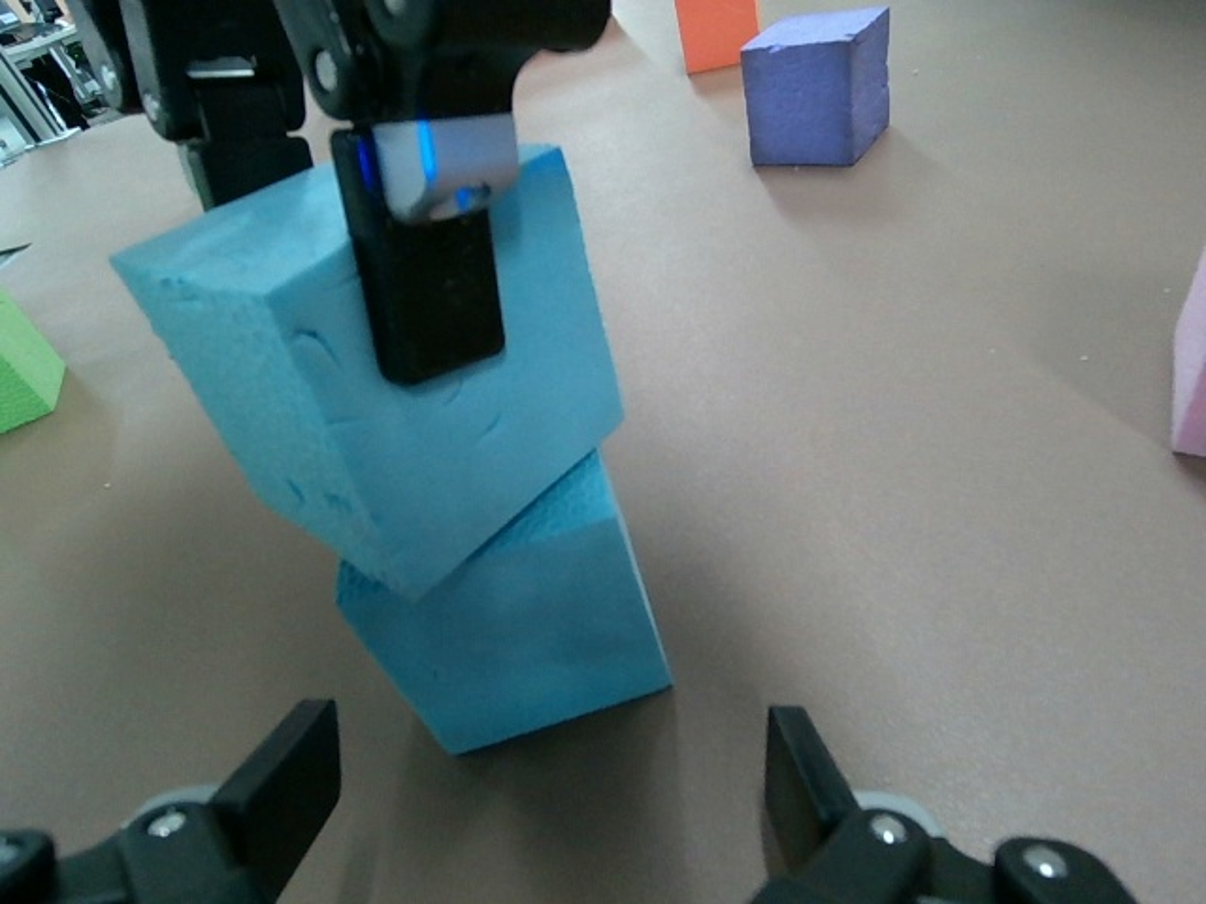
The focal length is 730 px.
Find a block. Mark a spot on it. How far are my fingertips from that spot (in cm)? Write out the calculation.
Where the fingertips would meet: pixel (559, 720), depth: about 16.4 cm
Block: pixel (814, 70), depth: about 36.2 cm
Forward = object depth - fingertip depth = 36.2 - 16.4 = 19.8 cm
Right of the fingertips: about 11.5 cm
Down from the fingertips: about -25.2 cm
Total distance = sqrt(forward^2 + right^2 + down^2) = sqrt(19.8^2 + 11.5^2 + (-25.2)^2) = 34.0 cm
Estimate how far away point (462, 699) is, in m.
0.17
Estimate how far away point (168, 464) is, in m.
0.32
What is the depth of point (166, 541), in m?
0.28
